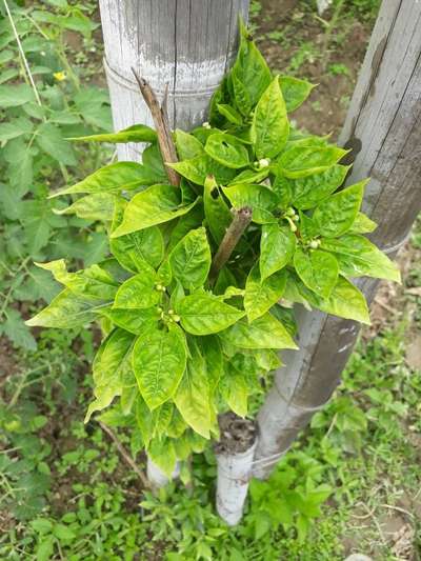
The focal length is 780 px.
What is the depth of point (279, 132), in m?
0.592
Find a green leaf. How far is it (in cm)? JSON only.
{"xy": [112, 179], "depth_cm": 61.1}
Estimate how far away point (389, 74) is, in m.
0.597
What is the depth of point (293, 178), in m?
0.588
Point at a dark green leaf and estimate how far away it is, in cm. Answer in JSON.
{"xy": [159, 364], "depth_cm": 57.2}
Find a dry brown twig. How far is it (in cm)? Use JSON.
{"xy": [160, 125], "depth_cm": 56.4}
